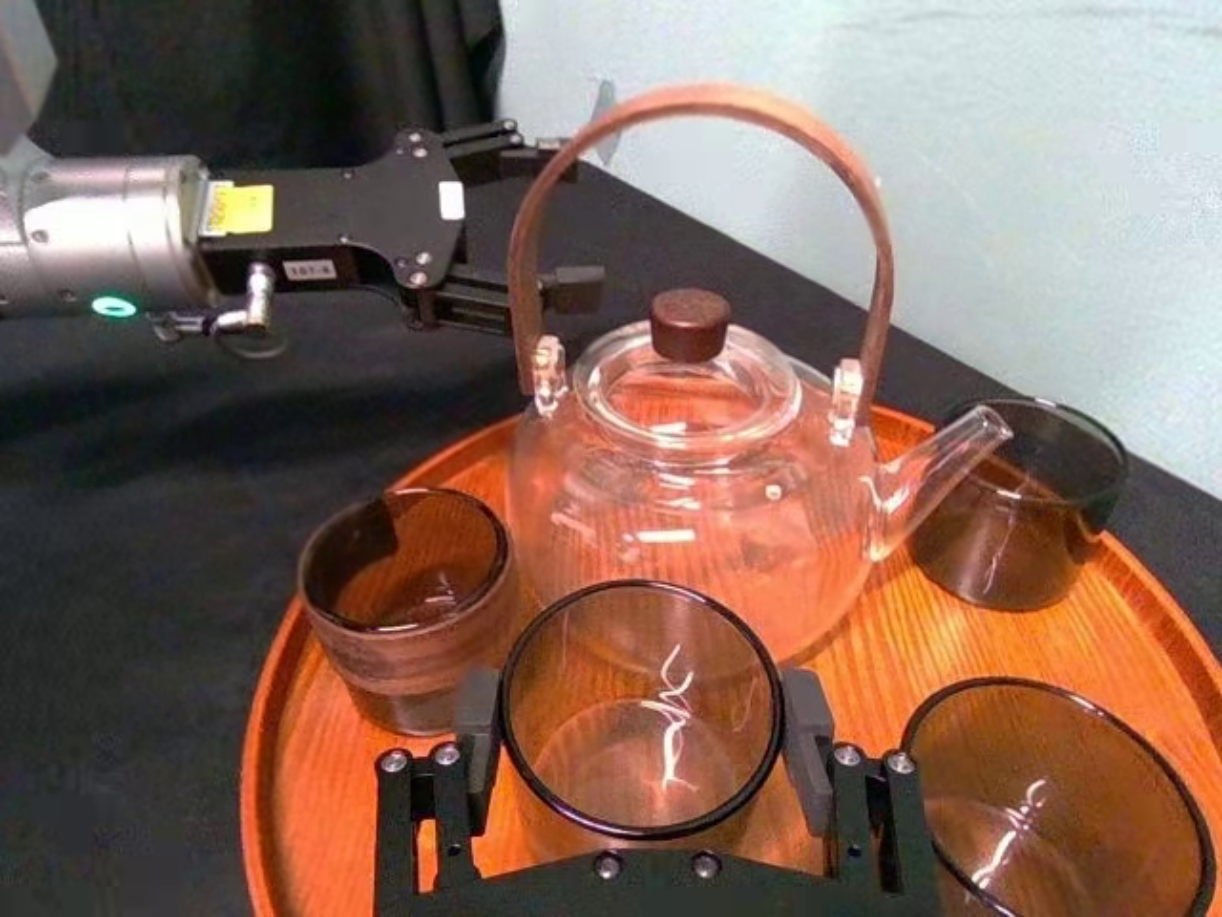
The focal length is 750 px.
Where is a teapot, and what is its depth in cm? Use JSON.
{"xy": [694, 459], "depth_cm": 24.2}
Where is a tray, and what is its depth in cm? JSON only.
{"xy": [1117, 640], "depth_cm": 27.9}
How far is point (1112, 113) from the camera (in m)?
0.34
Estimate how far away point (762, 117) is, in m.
0.20
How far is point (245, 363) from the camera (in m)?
0.48
